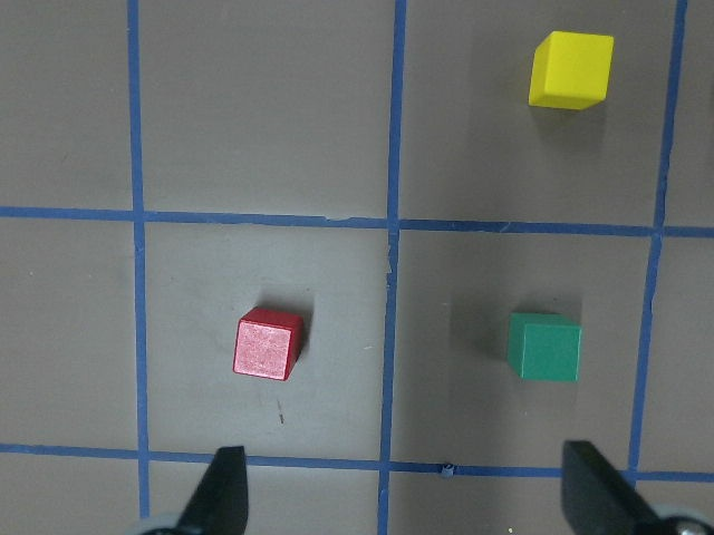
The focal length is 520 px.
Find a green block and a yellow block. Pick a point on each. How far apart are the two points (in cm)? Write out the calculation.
Green block: at (543, 340), depth ≈ 43.9 cm
Yellow block: at (571, 61), depth ≈ 41.0 cm
Offset in the image plane ≈ 22.6 cm
Depth offset = 43.9 − 41.0 = 2.9 cm
Distance = √(offset in the image plane² + depth offset²) = √(22.6² + 2.9²) = 22.8 cm
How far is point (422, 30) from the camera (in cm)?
45.7
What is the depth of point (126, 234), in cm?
48.9
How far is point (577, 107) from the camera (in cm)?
44.9
